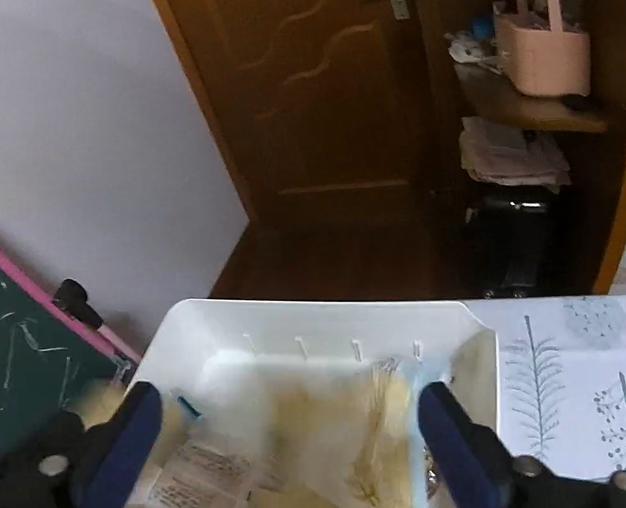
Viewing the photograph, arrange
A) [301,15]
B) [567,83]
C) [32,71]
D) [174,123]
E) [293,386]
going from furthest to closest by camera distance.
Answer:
1. [174,123]
2. [301,15]
3. [32,71]
4. [567,83]
5. [293,386]

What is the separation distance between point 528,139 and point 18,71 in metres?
1.333

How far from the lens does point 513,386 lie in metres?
0.309

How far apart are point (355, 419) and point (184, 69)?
4.469 feet

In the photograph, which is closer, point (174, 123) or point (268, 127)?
point (174, 123)

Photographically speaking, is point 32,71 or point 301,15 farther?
point 301,15

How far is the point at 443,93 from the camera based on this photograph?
3.664 ft

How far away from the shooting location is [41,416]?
462 mm

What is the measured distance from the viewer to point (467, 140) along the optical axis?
103.9 cm

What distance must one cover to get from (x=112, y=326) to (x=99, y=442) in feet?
3.366

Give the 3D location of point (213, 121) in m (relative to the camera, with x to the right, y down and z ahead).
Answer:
(-0.378, -0.520, 1.403)

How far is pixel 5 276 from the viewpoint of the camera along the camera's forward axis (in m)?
0.481

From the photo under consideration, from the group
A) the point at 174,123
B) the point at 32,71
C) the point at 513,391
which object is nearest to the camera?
the point at 513,391

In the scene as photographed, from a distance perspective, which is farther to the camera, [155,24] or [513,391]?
[155,24]

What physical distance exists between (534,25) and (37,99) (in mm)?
1120

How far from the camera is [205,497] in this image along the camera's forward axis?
24.8 centimetres

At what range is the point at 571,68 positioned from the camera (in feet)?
1.886

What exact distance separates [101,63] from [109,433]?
1.153 m

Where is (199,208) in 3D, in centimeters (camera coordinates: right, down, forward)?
(-41.5, -17.1, 136.7)

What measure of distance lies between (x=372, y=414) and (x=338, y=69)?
116.8 cm

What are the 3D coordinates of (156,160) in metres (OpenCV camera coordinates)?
(-0.499, -0.311, 1.146)

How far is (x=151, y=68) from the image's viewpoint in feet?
3.578

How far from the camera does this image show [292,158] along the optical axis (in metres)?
1.464
